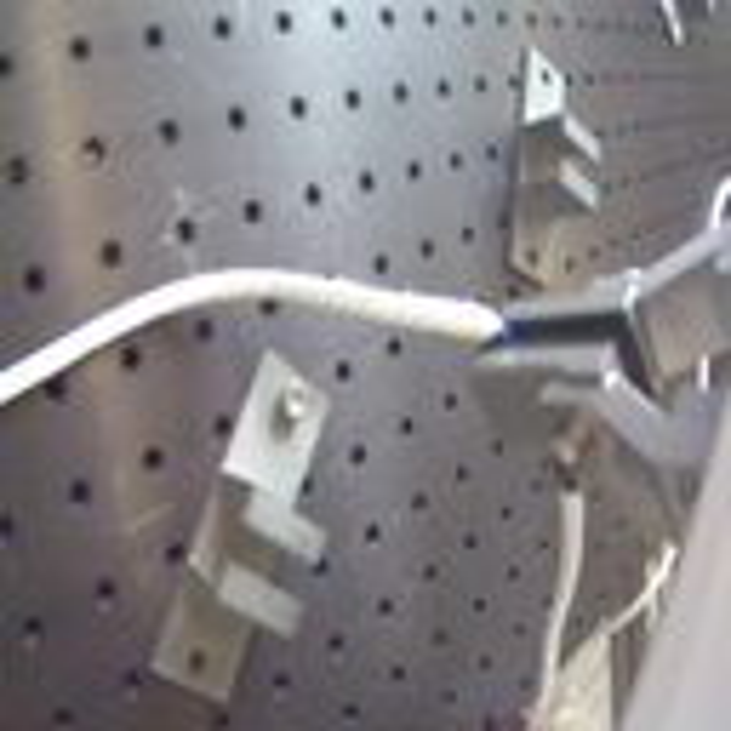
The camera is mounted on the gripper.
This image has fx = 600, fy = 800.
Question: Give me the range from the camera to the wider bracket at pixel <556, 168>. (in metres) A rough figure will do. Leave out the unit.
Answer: 0.26

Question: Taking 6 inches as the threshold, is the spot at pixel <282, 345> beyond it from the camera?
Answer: yes

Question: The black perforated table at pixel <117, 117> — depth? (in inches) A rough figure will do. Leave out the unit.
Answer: 7

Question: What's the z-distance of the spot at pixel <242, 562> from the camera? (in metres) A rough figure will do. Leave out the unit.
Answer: 0.19

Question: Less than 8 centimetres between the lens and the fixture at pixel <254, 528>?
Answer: no

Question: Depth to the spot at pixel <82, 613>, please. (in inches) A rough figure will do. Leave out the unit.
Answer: 6

